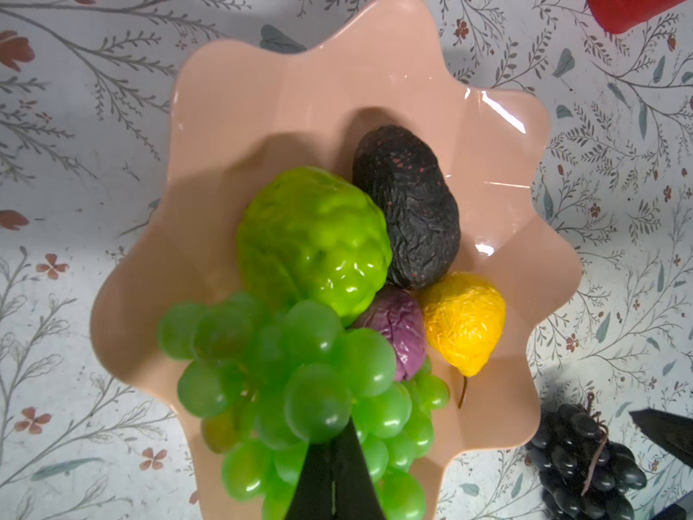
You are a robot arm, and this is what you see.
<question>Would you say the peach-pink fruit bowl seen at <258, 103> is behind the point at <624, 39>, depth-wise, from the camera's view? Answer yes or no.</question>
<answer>no</answer>
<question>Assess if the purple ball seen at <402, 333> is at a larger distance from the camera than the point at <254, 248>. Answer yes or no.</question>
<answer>yes</answer>
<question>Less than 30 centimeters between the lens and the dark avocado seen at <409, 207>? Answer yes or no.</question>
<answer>yes</answer>
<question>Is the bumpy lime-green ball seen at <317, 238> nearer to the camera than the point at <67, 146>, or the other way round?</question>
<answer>Going with the bumpy lime-green ball seen at <317, 238>.</answer>
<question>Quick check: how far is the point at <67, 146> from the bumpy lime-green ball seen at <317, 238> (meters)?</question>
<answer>About 0.140 meters apart.</answer>
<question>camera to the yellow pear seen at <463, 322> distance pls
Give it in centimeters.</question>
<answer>Approximately 16.8 centimeters.</answer>
